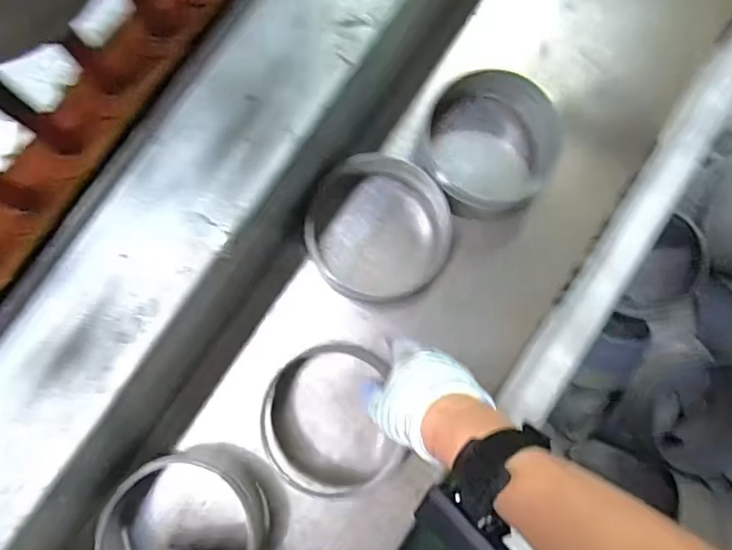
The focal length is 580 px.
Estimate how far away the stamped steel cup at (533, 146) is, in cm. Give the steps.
Endpoints: (485, 69), (485, 218)
Actual span ≈ 15.4 cm
Span in the image = 218 - 69 = 149 px
Distance from the camera = focal length × actual span / span in the image = 580 × 15.4 / 149 = 59.9 cm
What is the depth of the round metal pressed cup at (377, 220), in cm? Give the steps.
Endpoints: (377, 153), (377, 304)
Actual span ≈ 15.0 cm
Span in the image = 304 - 153 = 151 px
Distance from the camera = focal length × actual span / span in the image = 580 × 15.0 / 151 = 57.6 cm
